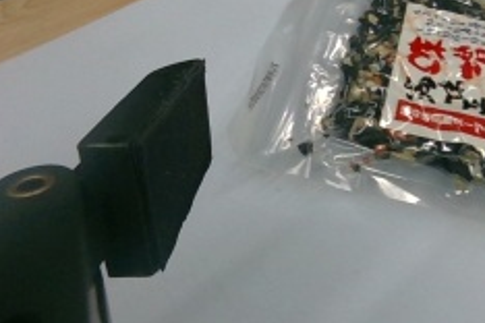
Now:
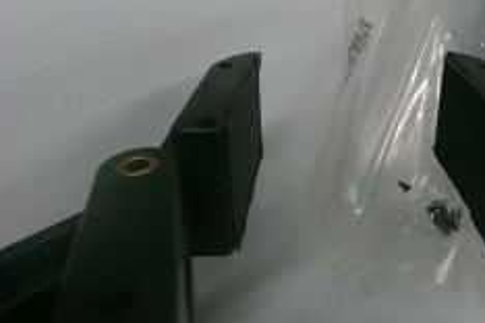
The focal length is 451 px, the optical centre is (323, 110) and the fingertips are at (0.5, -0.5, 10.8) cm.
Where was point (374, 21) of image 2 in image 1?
[278, 64]
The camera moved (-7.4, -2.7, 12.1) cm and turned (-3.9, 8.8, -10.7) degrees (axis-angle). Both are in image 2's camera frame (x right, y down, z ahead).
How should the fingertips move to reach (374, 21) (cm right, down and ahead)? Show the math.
Same point in image 1: (278, 64)
Lens distortion: small
With the camera's turn undone = (278, 64) rotated by (3.9, -8.8, 10.7) degrees = (219, 17)
Parallax in x = 219 - 374 = -155 px
Pixels from centre = 219 - 323 = -104 px
Depth = (focal length * move right - pixels from centre * move ahead) / parallax = (451 * (-7.4) - (-104) * 12.1) / (-155) = (-3337.4 - (-1258.4)) / (-155) = -2079 / (-155) = 13.4 cm
Right of the camera = (x - centre x) * depth / focal length = (374 - 323) * 13.4 / 451 = 1.5 cm
Down from the camera = (y - centre y) * depth / focal length = (21 - 110) * 13.4 / 451 = -2.6 cm
Offset = (right, down, depth) - fingertips = (1.5, -2.6, 13.4) - (0.5, -0.5, 10.8) = (1.0, -2.1, 2.6) cm
Between the fingers? no
